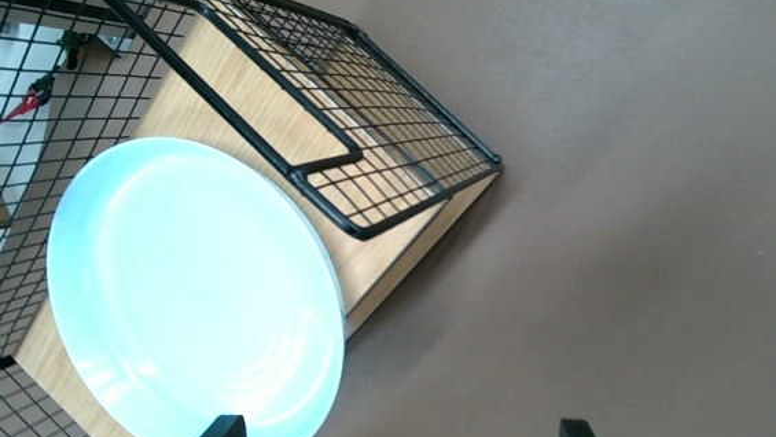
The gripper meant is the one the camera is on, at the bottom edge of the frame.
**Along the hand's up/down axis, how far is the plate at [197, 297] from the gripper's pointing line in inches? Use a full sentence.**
The TCP, moving up or down in the tool frame to center on the plate at [197, 297], needs to go 0.4 inches up.

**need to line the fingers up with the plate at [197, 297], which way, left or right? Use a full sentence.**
Aligning the TCP with the plate at [197, 297] requires a shift to the left.

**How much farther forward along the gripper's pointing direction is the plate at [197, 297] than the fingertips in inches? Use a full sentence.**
The axial distance from the jaws to the plate at [197, 297] is 5.5 inches.

